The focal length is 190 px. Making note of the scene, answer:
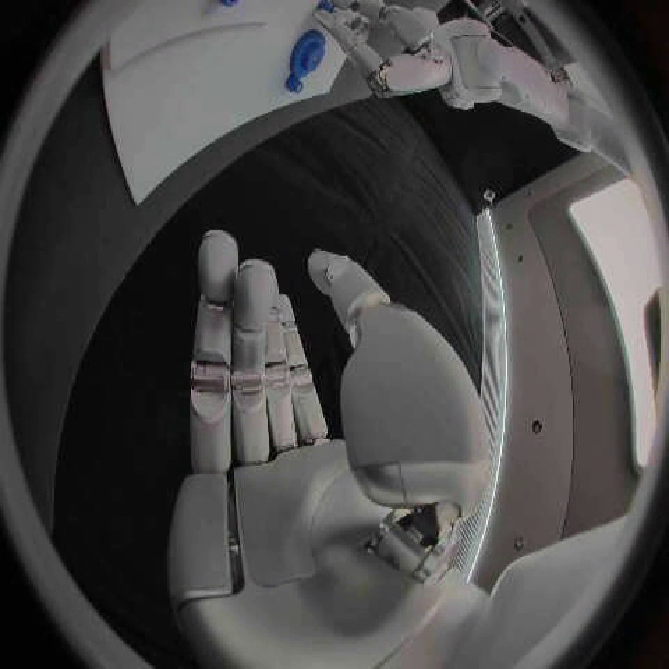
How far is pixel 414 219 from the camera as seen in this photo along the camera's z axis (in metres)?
1.14

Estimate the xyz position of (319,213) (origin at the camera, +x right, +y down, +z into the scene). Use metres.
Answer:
(-0.042, -0.420, 0.758)

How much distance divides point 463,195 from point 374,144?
79.28 inches

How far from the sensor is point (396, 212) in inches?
40.92

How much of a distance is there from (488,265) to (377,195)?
2.10 metres

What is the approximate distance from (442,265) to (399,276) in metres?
0.59

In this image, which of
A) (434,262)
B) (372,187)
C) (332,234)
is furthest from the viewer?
(434,262)

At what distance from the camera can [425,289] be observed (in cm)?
106.3

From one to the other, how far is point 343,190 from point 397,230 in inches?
15.20

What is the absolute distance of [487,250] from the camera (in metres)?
2.01

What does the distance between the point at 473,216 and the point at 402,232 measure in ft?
7.43

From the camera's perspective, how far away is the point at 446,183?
172.4 cm

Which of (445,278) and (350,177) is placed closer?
(350,177)

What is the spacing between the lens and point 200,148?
0.464 feet

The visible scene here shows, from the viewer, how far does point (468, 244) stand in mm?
1730

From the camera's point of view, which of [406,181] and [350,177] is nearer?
[350,177]

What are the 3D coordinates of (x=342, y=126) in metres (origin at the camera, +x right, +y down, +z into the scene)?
(0.083, -1.080, 0.932)

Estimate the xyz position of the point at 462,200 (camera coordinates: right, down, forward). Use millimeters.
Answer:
(1842, -1487, 1966)

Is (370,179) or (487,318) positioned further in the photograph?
(487,318)

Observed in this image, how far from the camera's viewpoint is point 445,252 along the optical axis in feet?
4.29

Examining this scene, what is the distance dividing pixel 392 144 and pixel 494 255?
1940 mm

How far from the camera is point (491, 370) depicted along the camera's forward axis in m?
1.36

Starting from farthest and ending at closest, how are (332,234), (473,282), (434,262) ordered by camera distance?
(473,282) → (434,262) → (332,234)
